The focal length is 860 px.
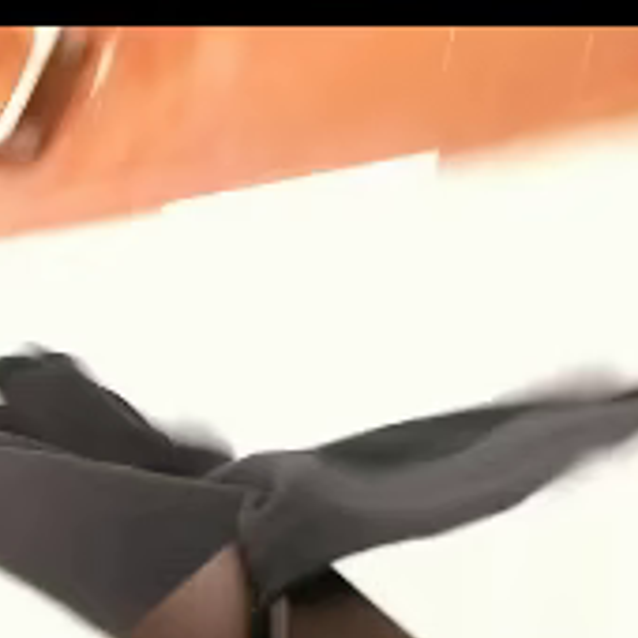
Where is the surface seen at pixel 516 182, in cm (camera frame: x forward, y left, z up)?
(59.4, -13.0, 9.1)

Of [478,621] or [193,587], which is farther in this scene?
[478,621]

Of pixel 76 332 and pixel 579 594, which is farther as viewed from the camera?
pixel 76 332

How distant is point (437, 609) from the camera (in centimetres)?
52.8

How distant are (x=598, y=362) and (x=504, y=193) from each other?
136 millimetres

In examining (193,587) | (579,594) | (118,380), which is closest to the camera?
(193,587)

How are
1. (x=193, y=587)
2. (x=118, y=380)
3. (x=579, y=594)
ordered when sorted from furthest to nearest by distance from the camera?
(x=118, y=380) → (x=579, y=594) → (x=193, y=587)

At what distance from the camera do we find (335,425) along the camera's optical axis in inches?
23.81

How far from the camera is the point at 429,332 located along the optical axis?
0.59m

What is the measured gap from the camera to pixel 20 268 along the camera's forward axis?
0.87 meters

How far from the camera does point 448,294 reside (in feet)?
1.94

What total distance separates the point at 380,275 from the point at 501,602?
9.41 inches

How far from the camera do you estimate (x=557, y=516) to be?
0.51 metres

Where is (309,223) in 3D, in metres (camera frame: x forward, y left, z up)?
(0.679, 0.008, 0.074)

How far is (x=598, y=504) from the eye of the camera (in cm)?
50.2

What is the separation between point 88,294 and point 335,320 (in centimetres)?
28.1

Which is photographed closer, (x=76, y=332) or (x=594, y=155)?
(x=594, y=155)

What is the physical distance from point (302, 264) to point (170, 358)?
5.50 inches

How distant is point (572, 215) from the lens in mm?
561

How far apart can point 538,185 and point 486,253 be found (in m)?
0.05

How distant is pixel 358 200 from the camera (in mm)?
661

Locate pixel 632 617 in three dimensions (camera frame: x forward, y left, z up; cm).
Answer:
(47.6, -17.2, -16.4)

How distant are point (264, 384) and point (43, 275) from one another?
317mm
